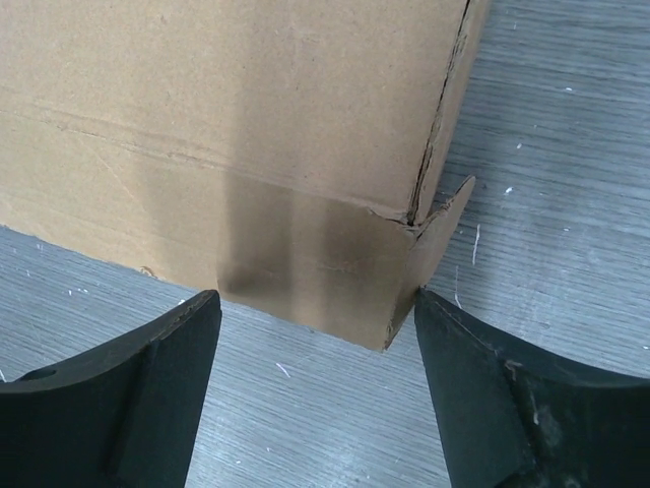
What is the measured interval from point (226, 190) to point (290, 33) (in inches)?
1.96

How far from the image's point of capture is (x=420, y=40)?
3.97 inches

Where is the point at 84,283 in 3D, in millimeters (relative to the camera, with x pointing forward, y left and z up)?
(238, 141, -21)

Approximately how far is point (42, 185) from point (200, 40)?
92mm

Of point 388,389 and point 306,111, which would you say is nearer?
point 306,111

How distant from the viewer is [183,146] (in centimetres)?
12.7

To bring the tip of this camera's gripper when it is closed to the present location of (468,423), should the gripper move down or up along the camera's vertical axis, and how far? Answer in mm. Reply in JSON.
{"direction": "down", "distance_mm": 25}

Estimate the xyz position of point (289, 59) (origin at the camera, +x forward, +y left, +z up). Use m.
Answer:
(0.111, 0.008, 0.053)

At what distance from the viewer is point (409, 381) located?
188mm

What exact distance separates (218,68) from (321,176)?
45 mm

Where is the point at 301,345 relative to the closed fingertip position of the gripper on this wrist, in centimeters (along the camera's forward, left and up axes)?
(5.2, 0.7, -3.1)

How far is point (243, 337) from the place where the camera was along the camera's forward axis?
0.692ft

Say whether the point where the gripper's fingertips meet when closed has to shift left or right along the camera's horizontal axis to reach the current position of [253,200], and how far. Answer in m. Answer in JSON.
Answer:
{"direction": "left", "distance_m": 0.019}

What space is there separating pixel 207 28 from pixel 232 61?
0.013m

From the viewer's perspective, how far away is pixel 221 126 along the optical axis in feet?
0.398

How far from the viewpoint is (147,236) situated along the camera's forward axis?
149 millimetres

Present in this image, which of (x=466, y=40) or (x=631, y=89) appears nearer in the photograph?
(x=466, y=40)

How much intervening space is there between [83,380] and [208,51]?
0.095 meters

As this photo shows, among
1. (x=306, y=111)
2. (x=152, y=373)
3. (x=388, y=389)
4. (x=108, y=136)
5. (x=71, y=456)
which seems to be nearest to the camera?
(x=71, y=456)

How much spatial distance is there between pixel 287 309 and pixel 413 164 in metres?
0.069

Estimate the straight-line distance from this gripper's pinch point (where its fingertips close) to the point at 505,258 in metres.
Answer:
0.081

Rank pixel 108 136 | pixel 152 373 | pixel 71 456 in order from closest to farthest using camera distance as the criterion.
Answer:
pixel 71 456 < pixel 152 373 < pixel 108 136

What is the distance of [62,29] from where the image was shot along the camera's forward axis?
0.436 feet

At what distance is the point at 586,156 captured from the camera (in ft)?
0.485

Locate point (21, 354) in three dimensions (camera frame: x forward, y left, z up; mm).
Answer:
(268, 203, -72)

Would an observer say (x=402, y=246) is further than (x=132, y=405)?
Yes

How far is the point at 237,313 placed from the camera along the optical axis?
20.9 centimetres
